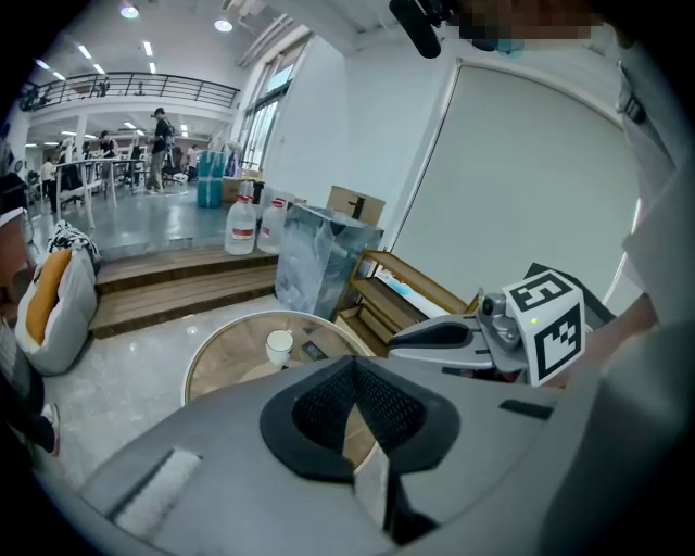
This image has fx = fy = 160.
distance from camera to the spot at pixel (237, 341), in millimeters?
about 481 mm

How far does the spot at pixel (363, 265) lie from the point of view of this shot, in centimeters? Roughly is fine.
about 109 cm

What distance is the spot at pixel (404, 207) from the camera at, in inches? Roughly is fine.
about 49 in

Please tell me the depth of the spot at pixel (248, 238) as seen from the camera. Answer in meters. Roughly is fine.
about 1.30 m

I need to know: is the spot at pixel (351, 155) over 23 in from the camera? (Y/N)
Y

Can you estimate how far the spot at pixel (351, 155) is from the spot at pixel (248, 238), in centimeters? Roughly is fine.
about 117 cm

